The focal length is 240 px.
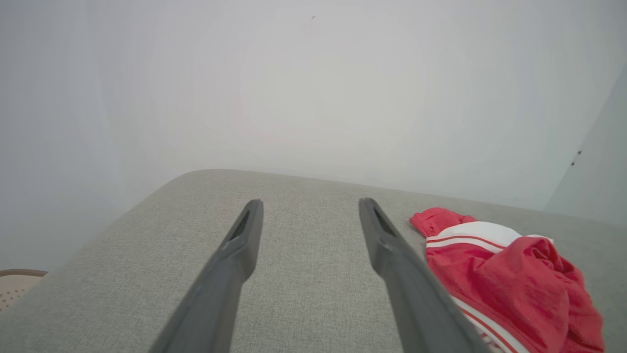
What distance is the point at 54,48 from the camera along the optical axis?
1.621 ft

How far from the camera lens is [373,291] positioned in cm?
26.5

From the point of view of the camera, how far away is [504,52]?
0.566m

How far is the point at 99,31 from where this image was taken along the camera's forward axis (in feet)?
1.734

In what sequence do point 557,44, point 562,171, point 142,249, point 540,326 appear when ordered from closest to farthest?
point 540,326
point 142,249
point 557,44
point 562,171

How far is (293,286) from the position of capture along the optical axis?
0.266 metres

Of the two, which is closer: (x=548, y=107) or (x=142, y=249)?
(x=142, y=249)

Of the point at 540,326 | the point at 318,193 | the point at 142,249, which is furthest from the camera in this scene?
the point at 318,193

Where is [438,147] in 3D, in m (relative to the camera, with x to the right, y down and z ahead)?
(0.345, -0.060, 0.660)

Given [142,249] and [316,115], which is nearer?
[142,249]

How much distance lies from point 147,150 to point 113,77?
0.644 ft

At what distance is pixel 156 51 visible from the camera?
0.549m

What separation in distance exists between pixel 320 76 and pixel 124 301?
53.9 centimetres

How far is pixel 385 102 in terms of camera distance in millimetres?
608

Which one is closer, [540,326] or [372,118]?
[540,326]

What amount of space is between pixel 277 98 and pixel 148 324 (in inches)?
19.70

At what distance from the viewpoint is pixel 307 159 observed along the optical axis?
669 mm

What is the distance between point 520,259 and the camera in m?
0.213

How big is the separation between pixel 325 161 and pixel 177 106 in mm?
409

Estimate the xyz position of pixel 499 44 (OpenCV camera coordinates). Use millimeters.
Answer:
(446, -300, 558)

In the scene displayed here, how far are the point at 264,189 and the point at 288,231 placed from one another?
14.1cm

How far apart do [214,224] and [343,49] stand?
0.464 metres

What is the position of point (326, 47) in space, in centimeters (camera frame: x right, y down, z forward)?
(3.0, -28.0, 55.2)
